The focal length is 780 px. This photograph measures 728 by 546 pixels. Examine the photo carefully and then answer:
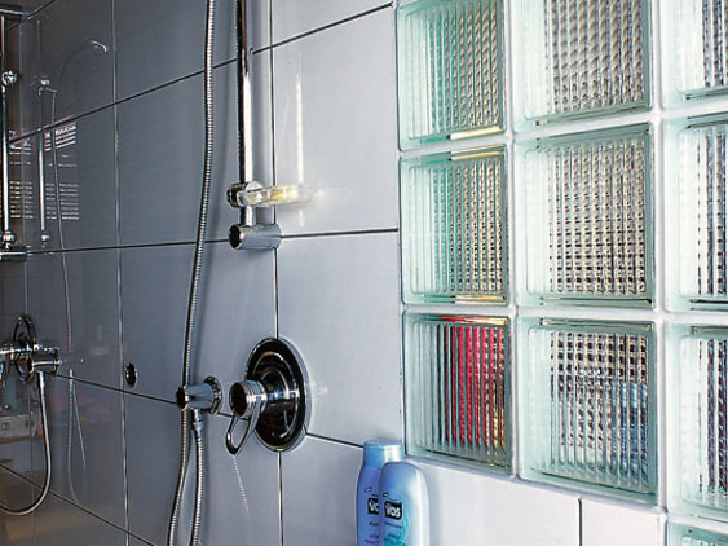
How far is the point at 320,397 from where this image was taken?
1.23 metres

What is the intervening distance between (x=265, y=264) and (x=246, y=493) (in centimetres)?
41

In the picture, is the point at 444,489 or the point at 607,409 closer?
the point at 607,409

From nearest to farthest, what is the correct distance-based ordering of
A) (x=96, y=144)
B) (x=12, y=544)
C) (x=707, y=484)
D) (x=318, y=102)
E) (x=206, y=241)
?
(x=707, y=484)
(x=318, y=102)
(x=206, y=241)
(x=96, y=144)
(x=12, y=544)

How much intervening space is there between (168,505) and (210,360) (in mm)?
334

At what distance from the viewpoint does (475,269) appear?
0.99 metres

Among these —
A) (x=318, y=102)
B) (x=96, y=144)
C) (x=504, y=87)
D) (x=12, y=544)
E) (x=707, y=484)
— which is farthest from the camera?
(x=12, y=544)

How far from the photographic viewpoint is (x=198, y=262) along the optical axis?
1.34 metres

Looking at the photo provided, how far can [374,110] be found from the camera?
1.11 metres

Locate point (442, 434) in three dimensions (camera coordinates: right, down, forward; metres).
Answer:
(0.11, 0.22, 1.04)

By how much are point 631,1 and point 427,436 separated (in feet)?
1.96

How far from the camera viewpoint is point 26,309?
6.77ft

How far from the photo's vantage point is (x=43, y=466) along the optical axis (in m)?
2.00

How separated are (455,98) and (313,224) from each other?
0.32 meters

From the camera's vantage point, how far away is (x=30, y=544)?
2076 mm

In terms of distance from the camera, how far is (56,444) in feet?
6.44

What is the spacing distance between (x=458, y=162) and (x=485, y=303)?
0.62 feet

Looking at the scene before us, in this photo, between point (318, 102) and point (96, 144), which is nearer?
point (318, 102)

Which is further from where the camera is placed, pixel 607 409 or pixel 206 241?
pixel 206 241

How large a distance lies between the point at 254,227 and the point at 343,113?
235 mm

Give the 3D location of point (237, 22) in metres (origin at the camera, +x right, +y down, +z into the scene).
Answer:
(-0.21, -0.41, 1.28)

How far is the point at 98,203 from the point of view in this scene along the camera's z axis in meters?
1.77

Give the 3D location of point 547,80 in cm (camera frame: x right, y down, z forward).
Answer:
(22, -23, 92)
